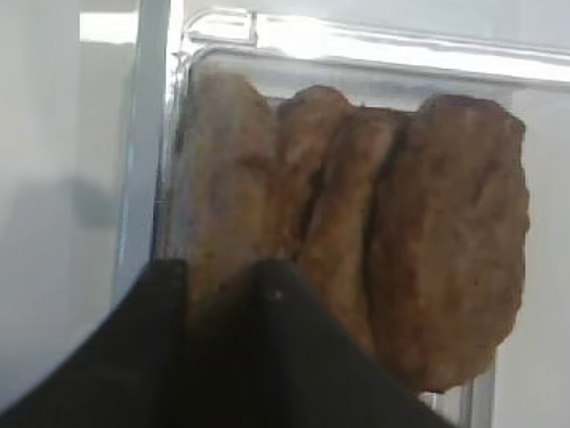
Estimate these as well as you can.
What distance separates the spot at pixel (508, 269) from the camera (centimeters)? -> approx. 25.8 cm
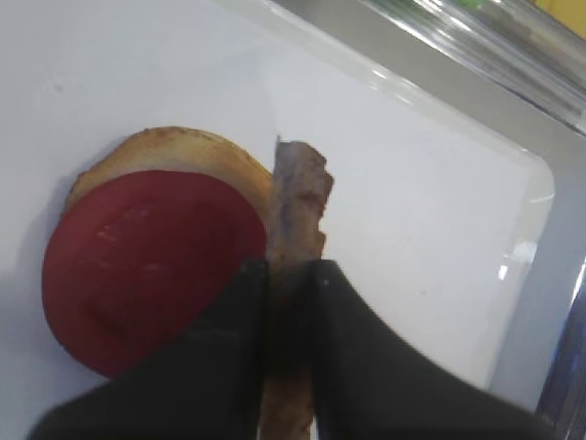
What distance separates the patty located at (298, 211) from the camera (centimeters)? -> approx. 12.3 cm
